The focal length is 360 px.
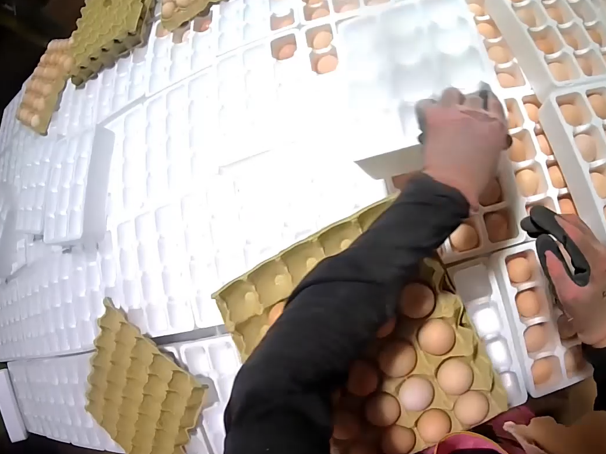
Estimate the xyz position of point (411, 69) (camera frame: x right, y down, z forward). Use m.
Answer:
(0.120, -0.194, 0.389)

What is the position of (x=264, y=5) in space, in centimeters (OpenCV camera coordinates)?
(-11.3, -46.8, 65.6)

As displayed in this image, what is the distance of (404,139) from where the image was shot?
1.228 ft

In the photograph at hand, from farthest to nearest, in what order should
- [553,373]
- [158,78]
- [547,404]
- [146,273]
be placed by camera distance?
[547,404] > [158,78] > [146,273] > [553,373]

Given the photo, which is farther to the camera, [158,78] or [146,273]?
[158,78]

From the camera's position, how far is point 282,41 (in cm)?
64.0

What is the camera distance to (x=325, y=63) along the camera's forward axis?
610 millimetres

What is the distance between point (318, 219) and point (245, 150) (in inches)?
7.39

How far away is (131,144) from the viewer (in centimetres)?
71.9

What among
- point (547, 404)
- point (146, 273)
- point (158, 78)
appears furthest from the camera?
point (547, 404)

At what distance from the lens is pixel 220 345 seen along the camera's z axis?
596mm

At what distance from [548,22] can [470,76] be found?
10.51 inches

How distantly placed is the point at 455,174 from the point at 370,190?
29.6 centimetres

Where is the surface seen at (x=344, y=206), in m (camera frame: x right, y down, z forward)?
(0.063, -0.031, 0.550)

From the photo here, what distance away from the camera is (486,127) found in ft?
0.886

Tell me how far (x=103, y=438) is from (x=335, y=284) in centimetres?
86.6

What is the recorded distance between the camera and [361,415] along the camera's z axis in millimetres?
379

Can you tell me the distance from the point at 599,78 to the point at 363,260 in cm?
48.4

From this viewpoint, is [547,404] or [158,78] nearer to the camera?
[158,78]

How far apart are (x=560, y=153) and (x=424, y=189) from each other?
1.048 ft

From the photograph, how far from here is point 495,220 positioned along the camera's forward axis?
48.5 cm

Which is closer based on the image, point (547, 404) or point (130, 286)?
point (130, 286)

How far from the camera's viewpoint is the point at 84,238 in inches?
29.02
